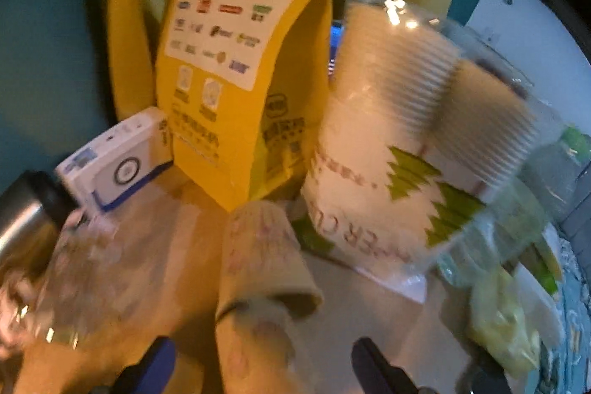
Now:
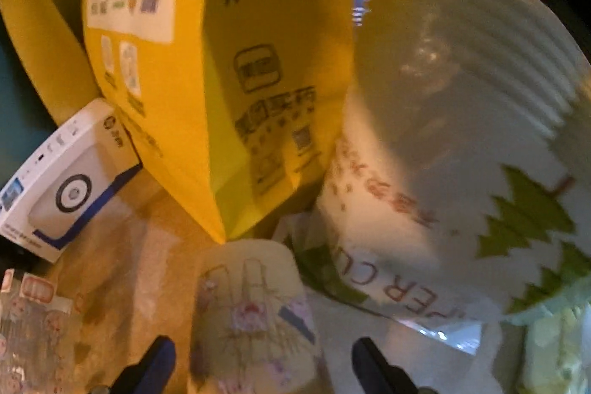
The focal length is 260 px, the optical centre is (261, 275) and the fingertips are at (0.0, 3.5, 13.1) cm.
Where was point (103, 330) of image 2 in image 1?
[141, 272]
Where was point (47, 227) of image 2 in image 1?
[102, 191]
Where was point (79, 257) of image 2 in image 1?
[120, 221]
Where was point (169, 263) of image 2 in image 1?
[197, 226]
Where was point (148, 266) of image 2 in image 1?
[181, 228]
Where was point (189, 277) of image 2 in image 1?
[211, 236]
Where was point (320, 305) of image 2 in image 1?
[300, 258]
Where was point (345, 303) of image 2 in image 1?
[318, 258]
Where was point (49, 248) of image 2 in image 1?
[98, 209]
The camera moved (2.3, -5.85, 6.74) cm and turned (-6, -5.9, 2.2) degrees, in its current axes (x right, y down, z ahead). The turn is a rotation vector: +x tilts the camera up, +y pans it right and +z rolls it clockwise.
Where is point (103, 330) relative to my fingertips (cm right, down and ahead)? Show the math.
In image 1: (141, 272)
Lens distortion: too large to triangulate
Depth by eye ≈ 14.7 cm
Right of the camera ≈ -10.5 cm
Down from the camera ≈ 3.7 cm
From the fingertips = (right, down, depth) - fingertips = (-10.5, 3.7, 14.7) - (0.0, 3.5, 13.1) = (-10.5, 0.2, 1.6) cm
Between the fingers? no
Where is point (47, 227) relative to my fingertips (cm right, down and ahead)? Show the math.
In image 1: (102, 191)
Lens distortion: too large to triangulate
Depth by eye ≈ 13.8 cm
Right of the camera ≈ -15.5 cm
Down from the camera ≈ -3.4 cm
From the fingertips = (right, down, depth) - fingertips = (-15.5, -3.4, 13.8) - (0.0, 3.5, 13.1) = (-15.5, -6.9, 0.7) cm
Between the fingers? no
